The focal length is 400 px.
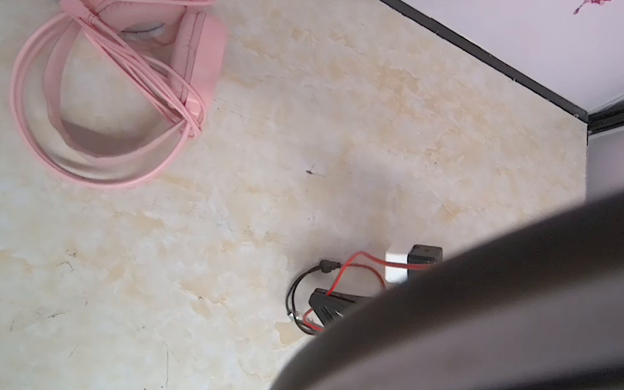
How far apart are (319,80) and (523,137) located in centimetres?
40.8

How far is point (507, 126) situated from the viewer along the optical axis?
74.2 cm

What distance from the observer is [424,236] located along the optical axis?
2.025 feet

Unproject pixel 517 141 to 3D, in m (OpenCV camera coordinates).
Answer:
(0.355, -0.087, 0.747)

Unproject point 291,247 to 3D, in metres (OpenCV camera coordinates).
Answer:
(-0.028, 0.063, 0.511)

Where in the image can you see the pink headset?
(131, 68)

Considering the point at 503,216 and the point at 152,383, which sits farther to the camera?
the point at 503,216

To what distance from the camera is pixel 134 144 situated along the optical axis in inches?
17.34

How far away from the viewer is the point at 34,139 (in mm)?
393

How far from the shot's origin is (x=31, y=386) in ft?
1.181

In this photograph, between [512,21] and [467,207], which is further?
[512,21]

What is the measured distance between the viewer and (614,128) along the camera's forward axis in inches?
34.48

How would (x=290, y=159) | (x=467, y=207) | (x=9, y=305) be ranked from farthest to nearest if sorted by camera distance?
(x=467, y=207), (x=290, y=159), (x=9, y=305)

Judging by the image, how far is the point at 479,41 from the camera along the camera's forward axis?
76.8 cm

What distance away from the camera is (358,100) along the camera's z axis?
59.9 cm

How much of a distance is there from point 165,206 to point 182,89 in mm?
124

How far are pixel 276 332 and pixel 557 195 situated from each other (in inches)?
23.02

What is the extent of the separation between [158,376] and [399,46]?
0.552 m
